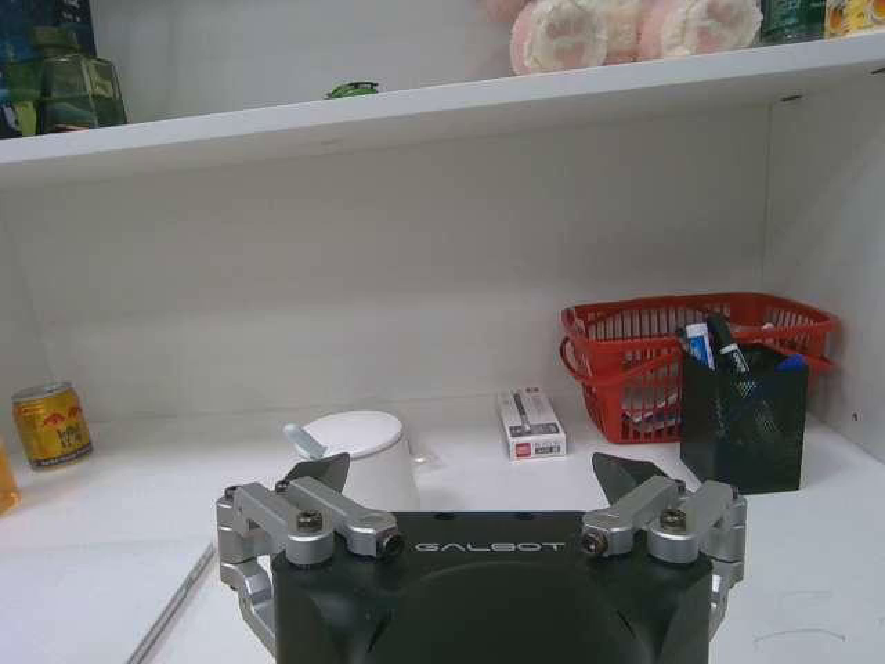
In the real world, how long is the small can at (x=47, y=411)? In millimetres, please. about 93 millimeters
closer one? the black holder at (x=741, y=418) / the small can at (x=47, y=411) the black holder
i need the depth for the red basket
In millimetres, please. about 503 millimeters
